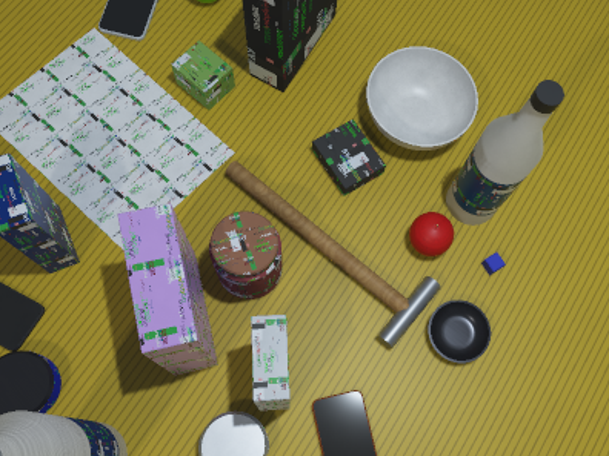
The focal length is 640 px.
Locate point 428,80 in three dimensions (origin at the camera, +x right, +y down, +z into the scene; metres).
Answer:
(0.192, -0.225, 0.984)

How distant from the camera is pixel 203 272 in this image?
0.893m

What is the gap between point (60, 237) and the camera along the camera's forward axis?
0.841 meters

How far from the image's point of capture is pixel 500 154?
0.739 metres

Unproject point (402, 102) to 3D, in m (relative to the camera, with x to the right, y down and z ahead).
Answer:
(0.152, -0.192, 0.985)

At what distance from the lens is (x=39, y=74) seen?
0.988m

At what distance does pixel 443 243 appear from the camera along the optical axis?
0.862 metres

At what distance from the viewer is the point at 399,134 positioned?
3.161 ft

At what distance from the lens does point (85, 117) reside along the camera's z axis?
967 millimetres

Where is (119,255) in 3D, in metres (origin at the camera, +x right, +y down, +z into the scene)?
(-0.251, 0.039, 0.898)

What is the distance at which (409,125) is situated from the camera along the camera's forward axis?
38.26 inches

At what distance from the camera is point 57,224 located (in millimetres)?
854
